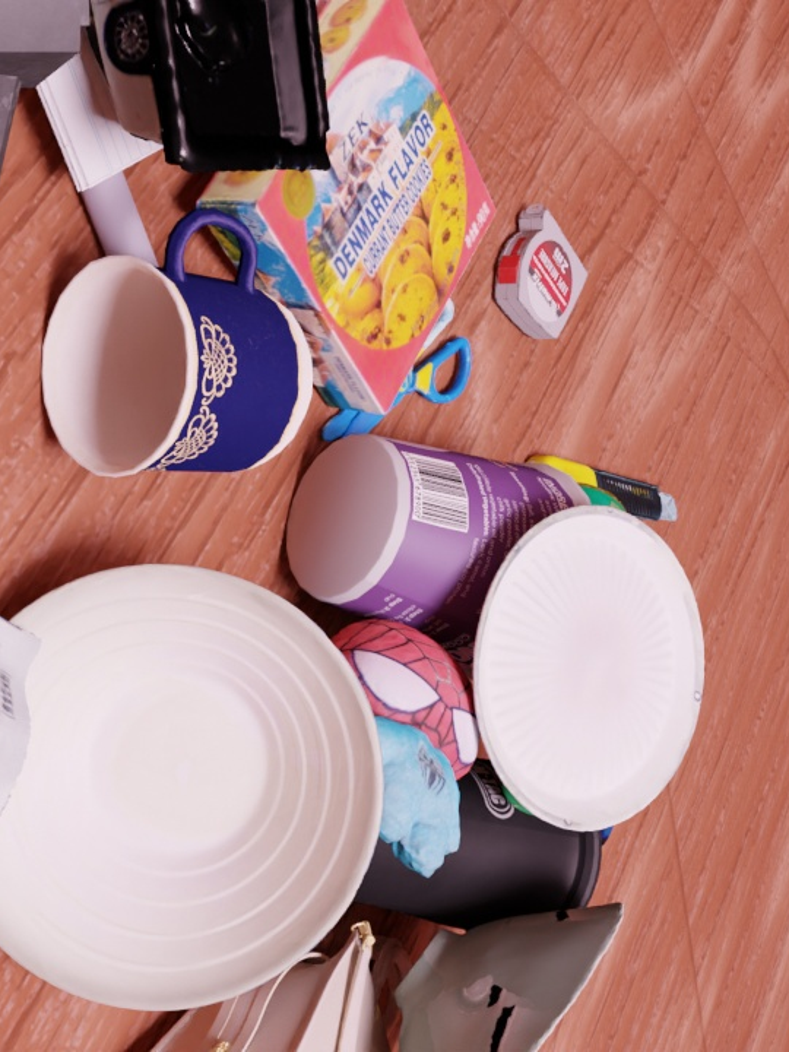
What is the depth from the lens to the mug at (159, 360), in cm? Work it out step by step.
Opposite edges: (40, 361), (312, 360)
Physical size parallel to the image plane ≈ 11.2 cm
Size in pixels = √((312 − 40)² + (361 − 360)²) = 272 px
Focal length ≈ 1340 px
Distance = focal length × physical size / size in pixels = 1340 × 11.2 / 272 = 55.2 cm
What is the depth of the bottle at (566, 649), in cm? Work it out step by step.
Opposite edges: (574, 506), (574, 831)
Physical size parallel to the image plane ≈ 18.1 cm
Size in pixels = 831 − 506 = 325 px
Distance = focal length × physical size / size in pixels = 1340 × 18.1 / 325 = 74.6 cm
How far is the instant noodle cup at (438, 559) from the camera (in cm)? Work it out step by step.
Opposite edges: (285, 557), (592, 502)
Physical size parallel to the image plane ≈ 15.9 cm
Size in pixels = √((592 − 285)² + (557 − 502)²) = 312 px
Distance = focal length × physical size / size in pixels = 1340 × 15.9 / 312 = 68.3 cm
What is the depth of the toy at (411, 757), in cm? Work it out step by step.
Opposite edges: (367, 619), (429, 877)
Physical size parallel to the image plane ≈ 11.9 cm
Size in pixels = √((429 − 367)² + (877 − 619)²) = 265 px
Distance = focal length × physical size / size in pixels = 1340 × 11.9 / 265 = 60.2 cm
